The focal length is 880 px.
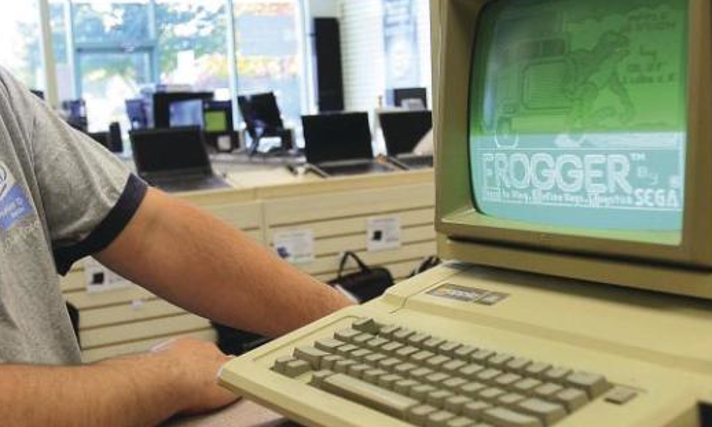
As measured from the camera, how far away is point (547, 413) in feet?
1.77

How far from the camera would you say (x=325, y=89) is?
440 inches

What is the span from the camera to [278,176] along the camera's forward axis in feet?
9.57

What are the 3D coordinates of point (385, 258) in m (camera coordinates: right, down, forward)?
(0.09, 0.14, 2.83)

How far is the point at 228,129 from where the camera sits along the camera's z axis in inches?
210

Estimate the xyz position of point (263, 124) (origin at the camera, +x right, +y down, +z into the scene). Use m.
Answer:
(-0.71, -0.68, 6.71)

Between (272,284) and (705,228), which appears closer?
(705,228)

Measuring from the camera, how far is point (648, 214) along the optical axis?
0.72 meters

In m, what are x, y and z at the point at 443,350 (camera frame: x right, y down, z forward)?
(0.07, 0.10, 0.68)

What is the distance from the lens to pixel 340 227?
8.99 feet

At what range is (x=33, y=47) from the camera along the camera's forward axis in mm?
9701

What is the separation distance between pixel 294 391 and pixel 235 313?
42 centimetres

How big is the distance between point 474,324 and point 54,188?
2.05ft

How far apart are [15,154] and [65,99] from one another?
9.29 meters

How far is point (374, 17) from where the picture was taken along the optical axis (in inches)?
415

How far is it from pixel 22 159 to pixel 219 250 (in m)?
0.27

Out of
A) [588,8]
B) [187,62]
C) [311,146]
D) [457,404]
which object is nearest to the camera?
[457,404]

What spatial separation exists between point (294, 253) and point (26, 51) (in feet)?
26.2

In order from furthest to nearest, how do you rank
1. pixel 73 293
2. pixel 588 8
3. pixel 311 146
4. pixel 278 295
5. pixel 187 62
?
1. pixel 187 62
2. pixel 311 146
3. pixel 73 293
4. pixel 278 295
5. pixel 588 8

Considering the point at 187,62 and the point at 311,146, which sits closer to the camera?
the point at 311,146

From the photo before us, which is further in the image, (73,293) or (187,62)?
(187,62)

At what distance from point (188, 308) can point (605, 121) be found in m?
0.61

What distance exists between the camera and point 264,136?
264 inches
